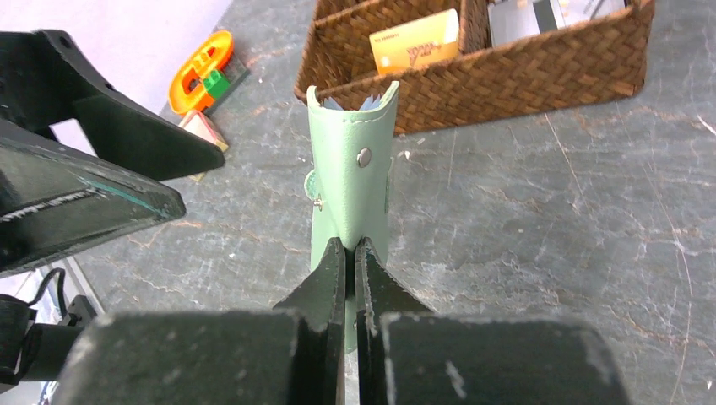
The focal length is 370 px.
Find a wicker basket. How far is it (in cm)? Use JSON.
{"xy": [572, 67], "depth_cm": 23.9}
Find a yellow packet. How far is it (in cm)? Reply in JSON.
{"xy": [416, 44], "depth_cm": 34.0}
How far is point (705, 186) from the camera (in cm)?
21.6
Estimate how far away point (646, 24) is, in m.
0.209
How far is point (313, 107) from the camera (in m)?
0.123
